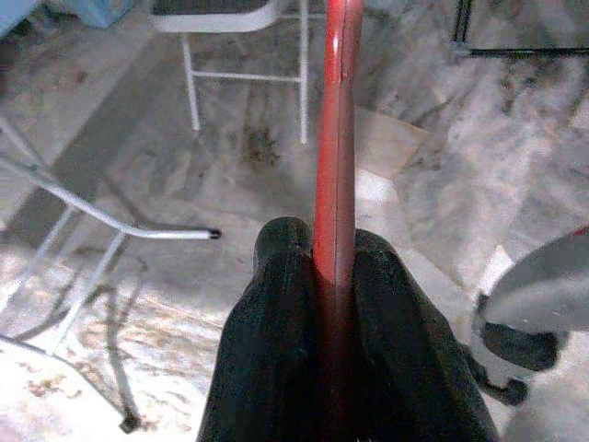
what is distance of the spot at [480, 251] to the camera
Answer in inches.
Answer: 34.3 inches
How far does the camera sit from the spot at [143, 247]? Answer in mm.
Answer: 1066 millimeters
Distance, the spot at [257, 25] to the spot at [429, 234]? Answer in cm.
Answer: 65.1 centimeters
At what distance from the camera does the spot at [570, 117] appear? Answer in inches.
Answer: 39.9 inches
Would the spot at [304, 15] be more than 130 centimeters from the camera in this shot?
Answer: no
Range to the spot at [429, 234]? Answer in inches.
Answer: 36.0 inches
